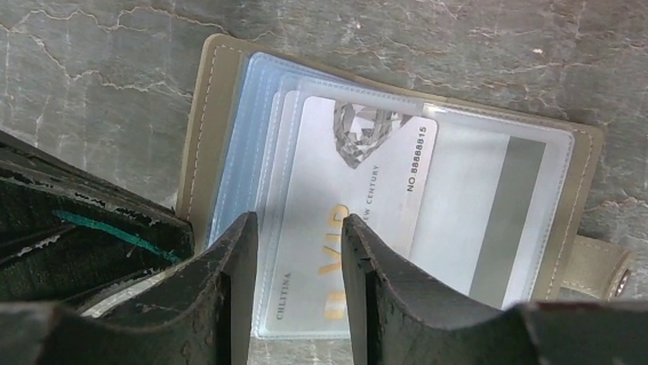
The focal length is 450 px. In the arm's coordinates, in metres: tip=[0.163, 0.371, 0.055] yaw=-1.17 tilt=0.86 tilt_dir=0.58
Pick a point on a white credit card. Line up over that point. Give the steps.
White credit card: pixel (360, 158)
Spot straight below the gripper: (305, 219)
Offset right in the picture ≈ 0.020 m
Offset up in the picture ≈ 0.022 m
Picture right, in the arm's axes = (cos(yaw), sin(yaw)) = (cos(-1.17), sin(-1.17)) = (0.390, -0.921)
Picture up, in the arm's axes = (-sin(yaw), cos(yaw)) = (0.921, 0.390)
Move = offset right × picture right + offset up × picture up = 0.020 × (0.390, -0.921) + 0.022 × (0.921, 0.390) = (0.028, -0.010) m
Target = tip + move = (0.163, 0.371) + (0.028, -0.010) = (0.191, 0.361) m
Distance to move = √(0.028² + (-0.010)²) = 0.030 m
Already lined up (within 0.02 m)? 0.030 ≥ 0.02, so no
